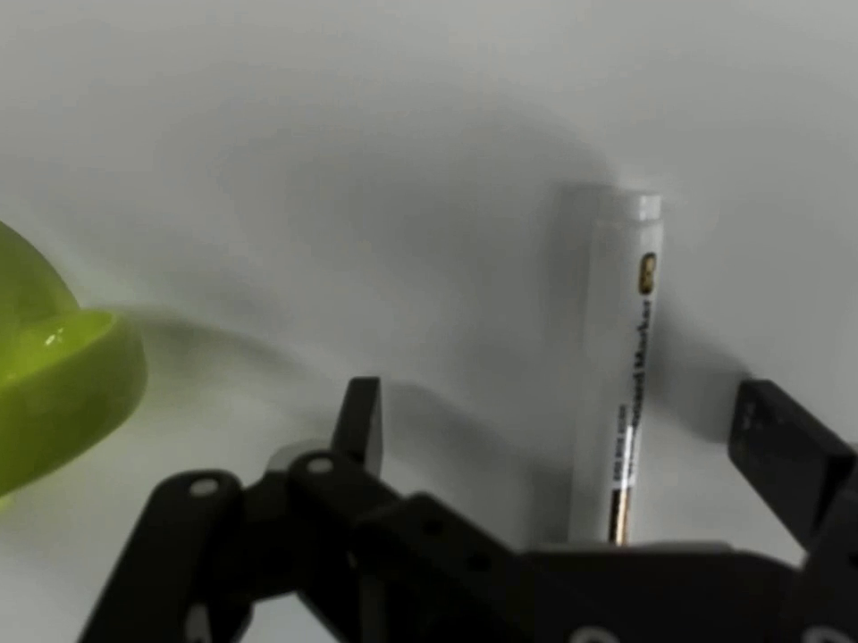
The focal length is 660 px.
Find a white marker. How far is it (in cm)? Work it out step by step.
Position in the image: (626, 229)
Opposite edges: (585, 364), (646, 371)
Span in the image = sqrt((646 - 585)**2 + (371 - 364)**2) = 61 px
Real span ~ 1.4 cm
Distance from the camera = focal length * real span / span in the image = 660 * 1.4 / 61 = 15.1 cm
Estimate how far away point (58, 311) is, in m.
0.16
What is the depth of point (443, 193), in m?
0.15
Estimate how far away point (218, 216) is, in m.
0.16
